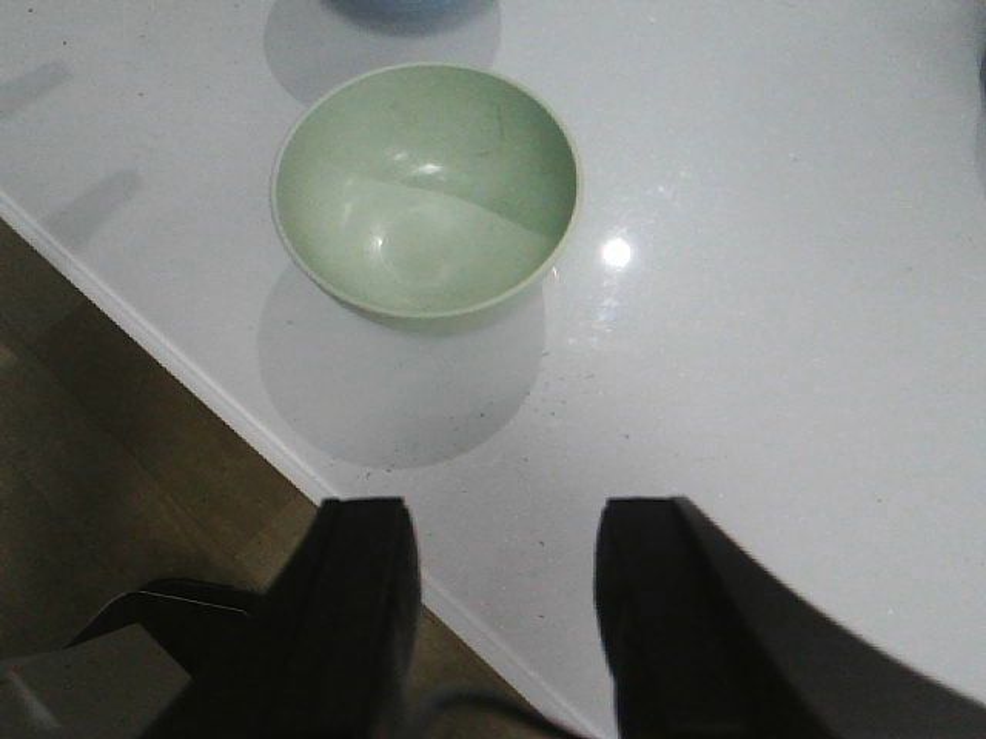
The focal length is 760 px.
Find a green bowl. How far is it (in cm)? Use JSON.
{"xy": [425, 177], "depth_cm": 37.9}
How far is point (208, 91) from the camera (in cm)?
42.5
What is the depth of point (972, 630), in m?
0.314
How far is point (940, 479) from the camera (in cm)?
34.0
